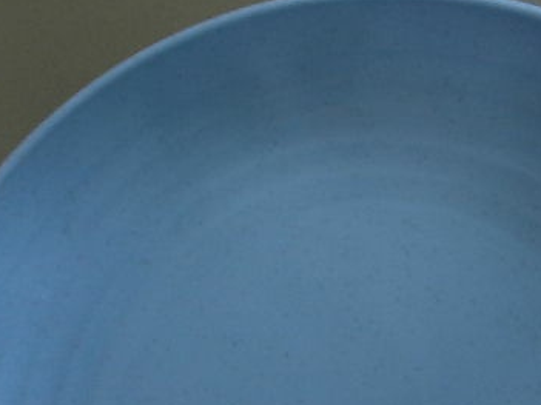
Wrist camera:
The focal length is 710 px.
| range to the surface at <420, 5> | 16 centimeters |
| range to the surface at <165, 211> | 19 centimeters |
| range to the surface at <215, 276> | 19 centimeters |
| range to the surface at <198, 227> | 19 centimeters |
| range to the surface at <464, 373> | 17 centimeters |
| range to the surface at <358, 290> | 18 centimeters |
